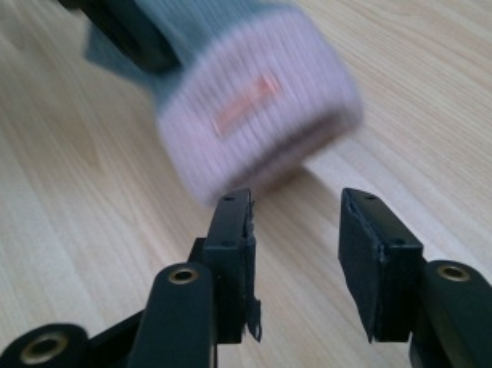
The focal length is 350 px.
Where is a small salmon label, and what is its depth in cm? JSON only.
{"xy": [262, 89], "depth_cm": 13.5}
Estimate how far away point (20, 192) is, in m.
0.210
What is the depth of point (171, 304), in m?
0.062
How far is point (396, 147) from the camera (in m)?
0.201
